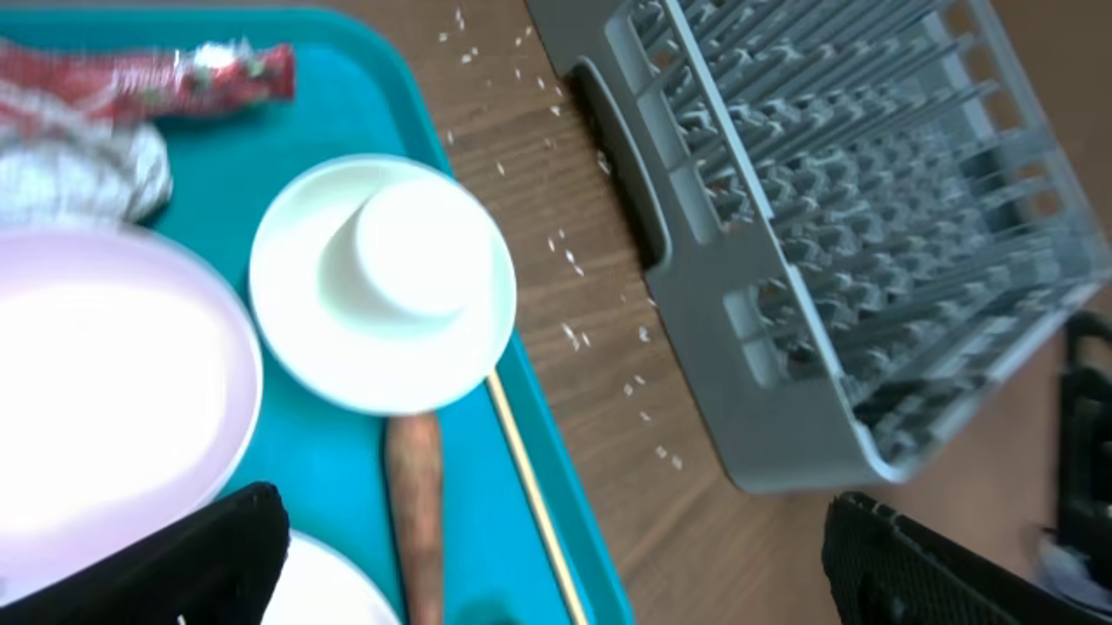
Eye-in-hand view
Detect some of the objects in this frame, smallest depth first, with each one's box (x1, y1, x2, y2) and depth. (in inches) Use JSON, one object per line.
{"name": "pale pink bowl", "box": [0, 227, 262, 606], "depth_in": 7.5}
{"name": "white saucer", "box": [250, 155, 516, 415], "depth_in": 8.4}
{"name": "white cup", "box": [321, 177, 493, 332], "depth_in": 8.7}
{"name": "red candy wrapper", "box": [0, 40, 294, 123], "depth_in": 9.5}
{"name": "white saucer", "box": [262, 531, 400, 625], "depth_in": 9.6}
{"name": "wooden handle utensil", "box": [386, 413, 445, 625], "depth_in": 10.2}
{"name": "wooden chopstick", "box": [486, 372, 589, 625], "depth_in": 12.1}
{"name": "teal tray", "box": [0, 9, 632, 625], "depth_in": 12.5}
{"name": "gray dish rack", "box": [528, 0, 1109, 491], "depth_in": 20.9}

